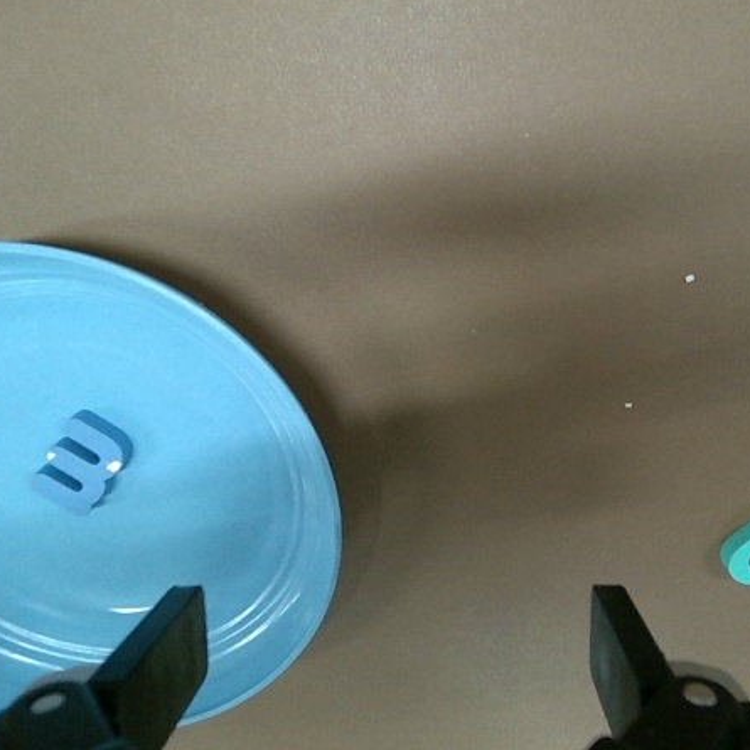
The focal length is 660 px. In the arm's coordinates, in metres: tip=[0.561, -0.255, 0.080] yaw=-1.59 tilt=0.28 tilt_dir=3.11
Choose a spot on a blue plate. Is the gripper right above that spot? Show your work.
Blue plate: pixel (22, 585)
Where the gripper would land: (414, 438)
Offset right in the image ~ -0.156 m
Offset up in the image ~ -0.057 m
Image right, in the arm's axes = (cos(yaw), sin(yaw)) = (cos(-1.59), sin(-1.59)) = (-0.019, -1.000)
Image up, in the arm's axes = (-sin(yaw), cos(yaw)) = (1.000, -0.019)
Move = offset right * image right + offset up * image up = -0.156 * (-0.019, -1.000) + (-0.057) * (1.000, -0.019) = (-0.054, 0.157) m
Goal = tip + move = (0.561, -0.255) + (-0.054, 0.157) = (0.507, -0.098) m
Length of the move = sqrt((-0.054)**2 + 0.157**2) = 0.166 m
Lined up (within 0.02 m)? 0.166 >= 0.02, so no
